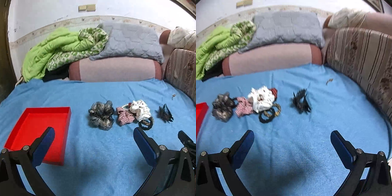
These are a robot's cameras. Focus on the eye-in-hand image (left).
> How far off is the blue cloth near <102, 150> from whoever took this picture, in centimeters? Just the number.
24.0
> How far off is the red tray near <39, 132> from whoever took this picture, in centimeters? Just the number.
27.7
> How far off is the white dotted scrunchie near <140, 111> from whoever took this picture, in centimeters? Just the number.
30.5
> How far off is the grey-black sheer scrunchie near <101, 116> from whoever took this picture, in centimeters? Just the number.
32.4
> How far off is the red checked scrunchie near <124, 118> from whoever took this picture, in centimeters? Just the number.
31.4
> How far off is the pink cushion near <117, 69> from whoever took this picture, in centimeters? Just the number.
66.0
